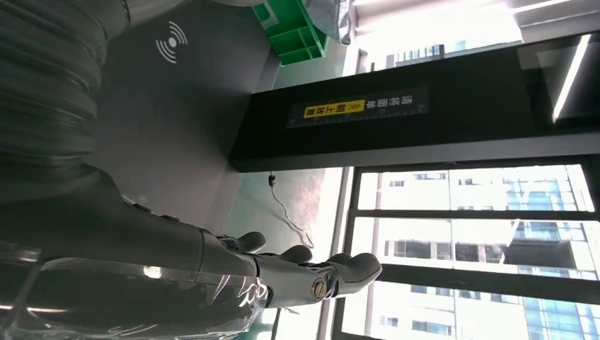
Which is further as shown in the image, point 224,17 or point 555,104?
point 224,17

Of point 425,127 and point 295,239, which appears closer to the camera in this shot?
point 425,127

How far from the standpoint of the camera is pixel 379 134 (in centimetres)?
40.5

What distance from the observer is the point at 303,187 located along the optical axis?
80.4 centimetres

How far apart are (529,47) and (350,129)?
24.3 centimetres

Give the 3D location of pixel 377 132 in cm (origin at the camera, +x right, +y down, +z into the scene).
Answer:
(10.5, -5.5, 40.8)

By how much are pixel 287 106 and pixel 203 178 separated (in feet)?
0.59

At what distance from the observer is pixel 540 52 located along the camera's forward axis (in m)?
0.37

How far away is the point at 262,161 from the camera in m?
0.48

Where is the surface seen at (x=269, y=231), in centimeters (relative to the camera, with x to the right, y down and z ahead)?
(-6.0, 11.6, 61.8)

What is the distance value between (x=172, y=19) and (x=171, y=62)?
62 mm

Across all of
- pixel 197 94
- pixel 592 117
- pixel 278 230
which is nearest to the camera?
pixel 592 117

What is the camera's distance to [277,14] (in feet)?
2.03

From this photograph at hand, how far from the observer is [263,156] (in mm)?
472

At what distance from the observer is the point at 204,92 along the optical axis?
455 millimetres

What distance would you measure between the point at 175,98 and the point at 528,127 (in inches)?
16.72

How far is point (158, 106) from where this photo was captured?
37.8cm

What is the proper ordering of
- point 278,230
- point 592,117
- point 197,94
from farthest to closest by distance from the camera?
point 278,230, point 197,94, point 592,117

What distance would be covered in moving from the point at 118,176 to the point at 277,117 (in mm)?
257

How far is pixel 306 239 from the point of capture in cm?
80.1

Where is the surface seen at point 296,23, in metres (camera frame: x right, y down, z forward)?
(-0.005, -0.311, 0.628)

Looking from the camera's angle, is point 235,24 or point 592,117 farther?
point 235,24

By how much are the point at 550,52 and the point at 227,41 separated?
45.8cm
